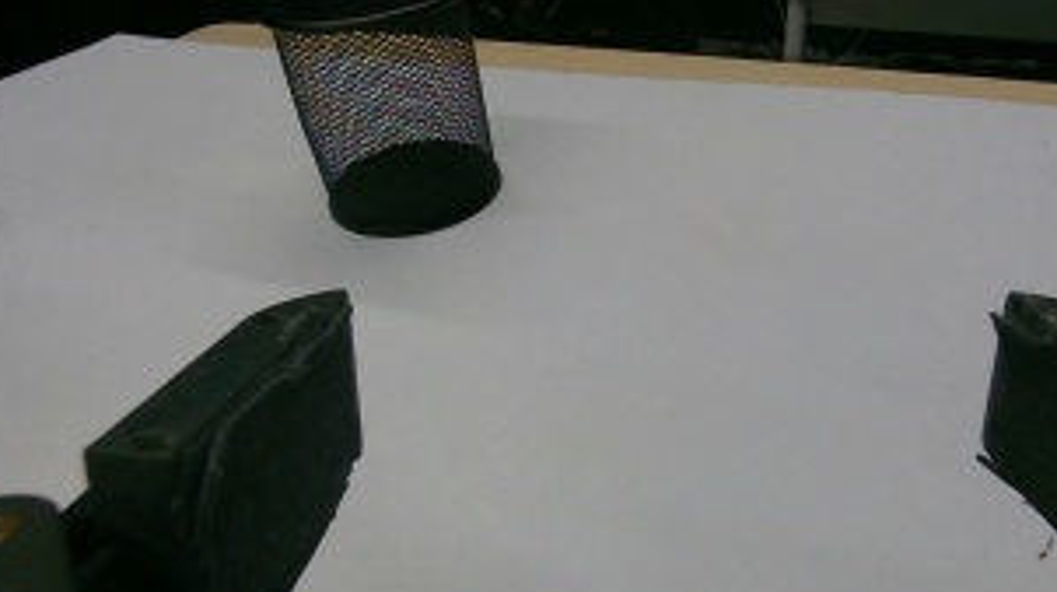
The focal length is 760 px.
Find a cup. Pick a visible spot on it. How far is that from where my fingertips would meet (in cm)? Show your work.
Where the fingertips would meet: at (664, 323), depth ≈ 11.2 cm
Cup: at (365, 19), depth ≈ 28.0 cm
Forward = object depth − fingertip depth = 28.0 − 11.2 = 16.8 cm
Right of the fingertips ≈ -9.7 cm
Down from the fingertips ≈ -10.2 cm
Total distance = √(forward² + right² + down²) = √(16.8² + (-9.7)² + (-10.2)²) = 21.9 cm
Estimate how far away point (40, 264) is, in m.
0.341
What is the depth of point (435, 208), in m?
0.336
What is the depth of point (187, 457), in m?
0.061
